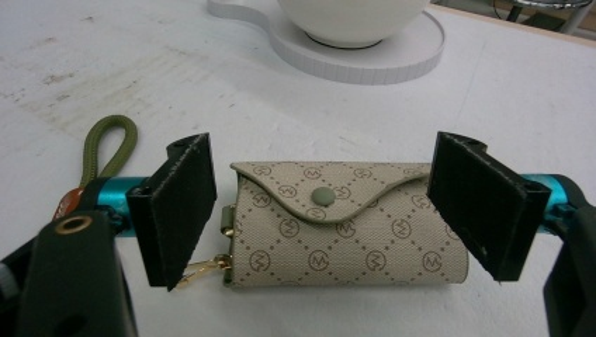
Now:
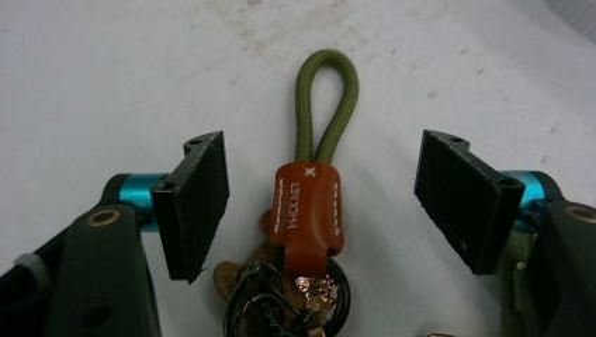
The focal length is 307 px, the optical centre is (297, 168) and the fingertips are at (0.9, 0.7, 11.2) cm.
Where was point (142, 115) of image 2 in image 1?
out of view
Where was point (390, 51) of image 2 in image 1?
[167, 107]
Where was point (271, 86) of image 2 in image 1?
[72, 149]
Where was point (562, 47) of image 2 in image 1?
[288, 79]
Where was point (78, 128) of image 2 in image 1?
out of view
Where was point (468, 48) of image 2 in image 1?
[225, 93]
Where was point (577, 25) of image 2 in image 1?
[296, 65]
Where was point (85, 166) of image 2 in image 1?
out of view
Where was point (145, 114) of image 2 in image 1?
out of view
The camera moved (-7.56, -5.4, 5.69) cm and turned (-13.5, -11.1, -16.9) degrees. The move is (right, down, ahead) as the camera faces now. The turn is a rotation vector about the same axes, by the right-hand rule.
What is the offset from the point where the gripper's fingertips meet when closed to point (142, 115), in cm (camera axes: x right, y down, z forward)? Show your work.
In image 1: out of view, so can't triangulate
Estimated depth: about 13.4 cm
Right of the camera = (x - centre x) * depth / focal length = (142 - 297) * 13.4 / 307 = -6.8 cm
Down from the camera = (y - centre y) * depth / focal length = (115 - 168) * 13.4 / 307 = -2.3 cm
From the fingertips = (right, down, depth) - fingertips = (-6.8, -2.3, 13.4) - (0.9, 0.7, 11.2) = (-7.7, -3.0, 2.2) cm
Between the fingers? no
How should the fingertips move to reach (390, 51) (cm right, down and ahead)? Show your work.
In image 1: (167, 107)
Lens distortion: small
With the camera's turn undone = (167, 107) rotated by (13.5, 11.1, 16.9) degrees = (258, 4)
Shift in x = 258 - 390 = -132 px
Pixels from centre = 258 - 297 = -39 px
Depth = (focal length * move right - pixels from centre * move ahead) / shift = (307 * (-7.56) - (-39) * 5.69) / (-132) = (-2320.92 - (-221.91)) / (-132) = -2099.01 / (-132) = 15.9 cm
Right of the camera = (x - centre x) * depth / focal length = (390 - 297) * 15.9 / 307 = 4.8 cm
Down from the camera = (y - centre y) * depth / focal length = (51 - 168) * 15.9 / 307 = -6.1 cm
From the fingertips = (right, down, depth) - fingertips = (4.8, -6.1, 15.9) - (0.9, 0.7, 11.2) = (3.9, -6.8, 4.7) cm
Between the fingers? no
